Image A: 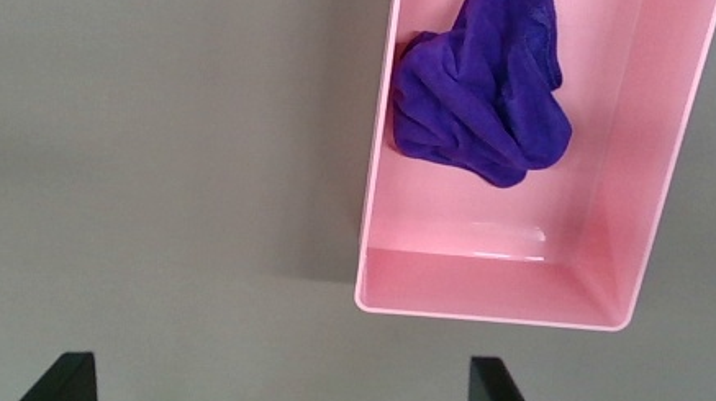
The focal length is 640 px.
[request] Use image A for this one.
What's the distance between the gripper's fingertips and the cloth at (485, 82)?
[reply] Approximately 0.422 m
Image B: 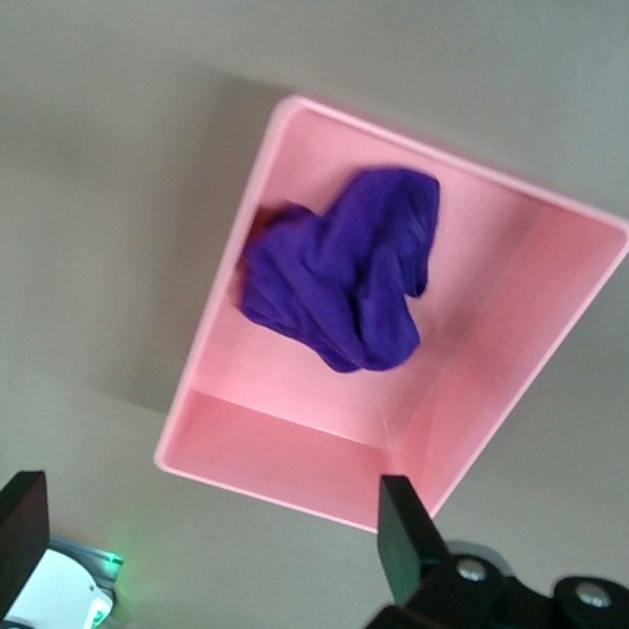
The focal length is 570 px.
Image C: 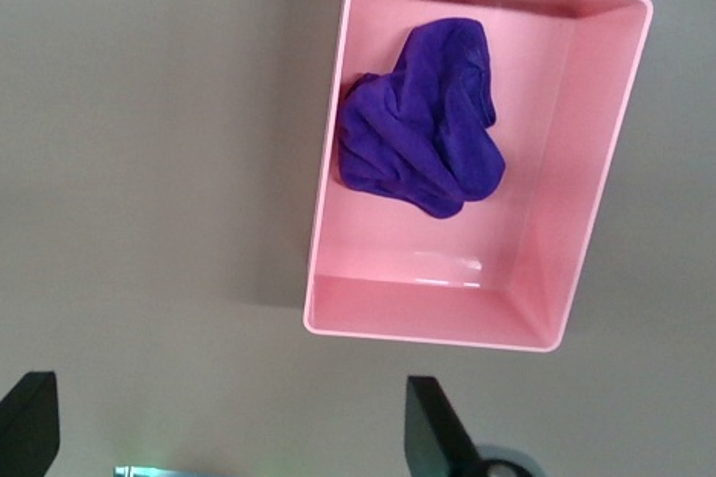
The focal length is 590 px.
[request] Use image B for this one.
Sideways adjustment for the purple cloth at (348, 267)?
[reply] Right by 0.087 m
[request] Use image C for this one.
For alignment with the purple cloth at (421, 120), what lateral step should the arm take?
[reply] Right by 0.147 m
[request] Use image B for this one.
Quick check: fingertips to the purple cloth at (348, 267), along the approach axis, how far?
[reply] Approximately 0.293 m
